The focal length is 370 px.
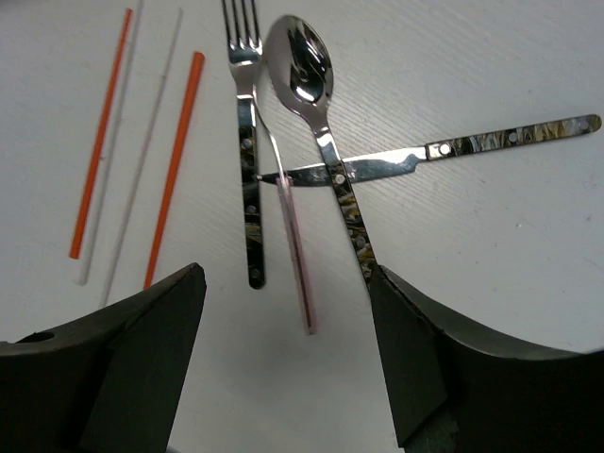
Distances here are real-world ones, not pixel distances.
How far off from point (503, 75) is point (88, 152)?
1.152 feet

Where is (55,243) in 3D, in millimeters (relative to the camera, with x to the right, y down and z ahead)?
(-225, 10, 333)

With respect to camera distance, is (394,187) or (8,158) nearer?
(394,187)

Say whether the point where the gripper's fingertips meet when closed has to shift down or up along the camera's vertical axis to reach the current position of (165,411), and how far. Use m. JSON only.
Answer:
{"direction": "down", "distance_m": 0.037}

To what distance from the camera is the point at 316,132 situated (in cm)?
29.7

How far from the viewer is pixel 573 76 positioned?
0.884 ft

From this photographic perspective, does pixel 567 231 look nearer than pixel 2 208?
Yes

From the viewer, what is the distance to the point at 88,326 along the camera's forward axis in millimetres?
85

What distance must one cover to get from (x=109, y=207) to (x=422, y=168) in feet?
0.88

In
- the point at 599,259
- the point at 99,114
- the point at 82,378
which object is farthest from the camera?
the point at 99,114

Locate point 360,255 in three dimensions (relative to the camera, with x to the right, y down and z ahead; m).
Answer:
(0.044, 0.017, 0.280)

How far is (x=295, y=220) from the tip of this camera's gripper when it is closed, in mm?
152

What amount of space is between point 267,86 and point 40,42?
0.22m

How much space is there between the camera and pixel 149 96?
0.32m

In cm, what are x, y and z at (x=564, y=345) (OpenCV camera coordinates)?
(19.2, 8.3, 26.8)

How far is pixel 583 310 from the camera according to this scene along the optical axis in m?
0.27

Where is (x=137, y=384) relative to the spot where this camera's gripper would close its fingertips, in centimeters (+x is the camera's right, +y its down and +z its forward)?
(-3.5, 2.1, -5.8)

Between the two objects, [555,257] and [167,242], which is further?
[167,242]

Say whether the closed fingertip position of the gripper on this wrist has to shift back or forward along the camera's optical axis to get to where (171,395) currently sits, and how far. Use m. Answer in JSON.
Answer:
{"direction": "back", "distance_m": 0.034}

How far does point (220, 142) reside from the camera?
310 millimetres

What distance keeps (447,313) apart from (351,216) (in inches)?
7.50

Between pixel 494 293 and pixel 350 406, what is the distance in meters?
0.14

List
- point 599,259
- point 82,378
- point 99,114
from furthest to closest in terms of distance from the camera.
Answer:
point 99,114
point 599,259
point 82,378

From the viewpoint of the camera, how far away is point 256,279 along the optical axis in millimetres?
296

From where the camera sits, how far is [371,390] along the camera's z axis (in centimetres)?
28.8

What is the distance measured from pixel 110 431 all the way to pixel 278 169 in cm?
24.3

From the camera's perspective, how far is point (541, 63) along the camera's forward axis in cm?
27.3
